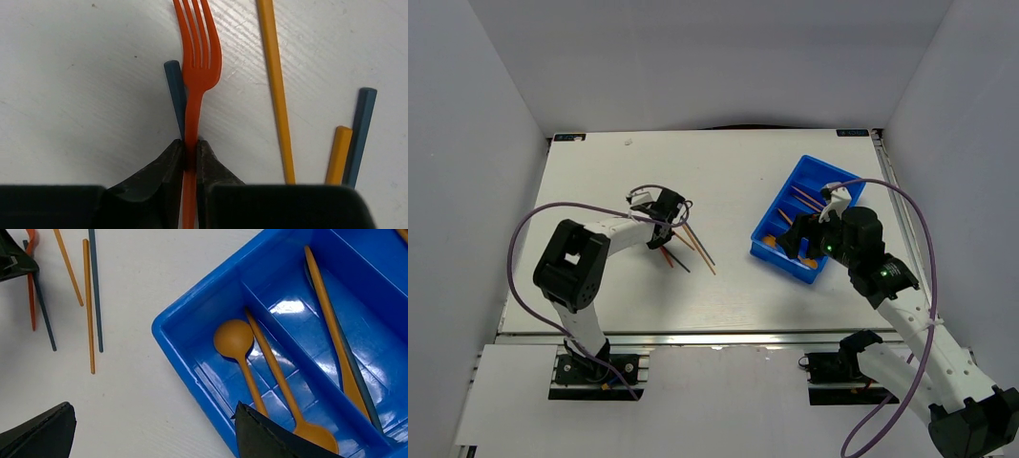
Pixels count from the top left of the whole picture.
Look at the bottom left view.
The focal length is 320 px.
From the wrist camera view, is the orange stick at column 329, row 313 on the gripper's left side?
A. Yes
B. No
B
find the forward offset of the orange stick at column 329, row 313 from the fingertips along the gripper's pointing direction
A. 15 cm
B. 7 cm
A
